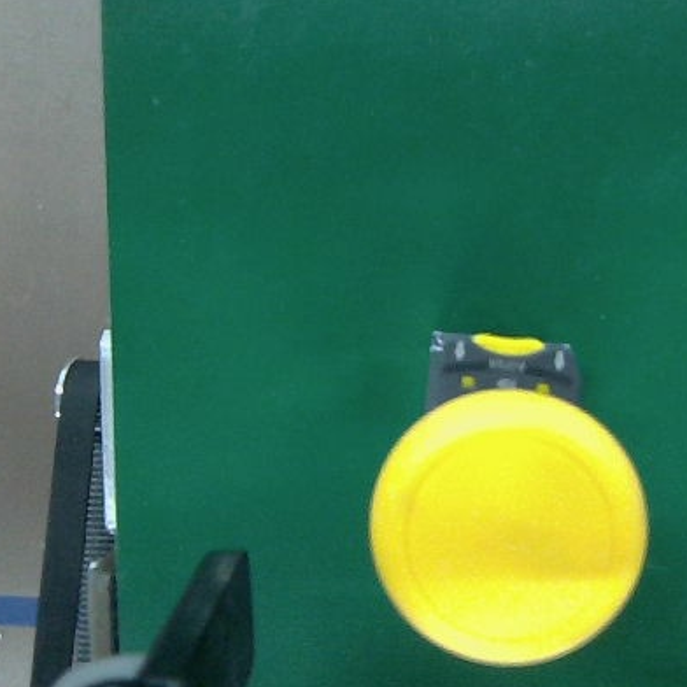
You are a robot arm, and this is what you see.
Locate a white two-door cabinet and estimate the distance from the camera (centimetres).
white two-door cabinet not visible
Specify the displacement of the fingertips to the yellow button at (510, 530), resolved along the gripper's left-right, up-down and forward-back axes. No need to be exact.
right: 0 centimetres; up: 2 centimetres; back: 2 centimetres
